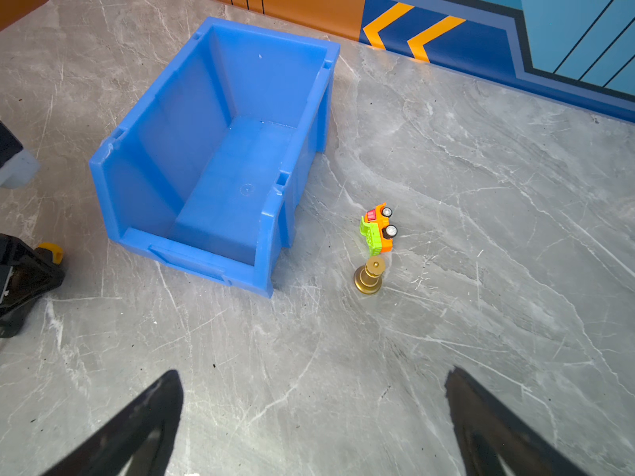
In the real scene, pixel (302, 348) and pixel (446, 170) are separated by 11.0 in, point to point.
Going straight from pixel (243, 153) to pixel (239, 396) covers 10.4 in.
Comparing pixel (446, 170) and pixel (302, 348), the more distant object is pixel (446, 170).
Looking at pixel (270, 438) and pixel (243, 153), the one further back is pixel (243, 153).
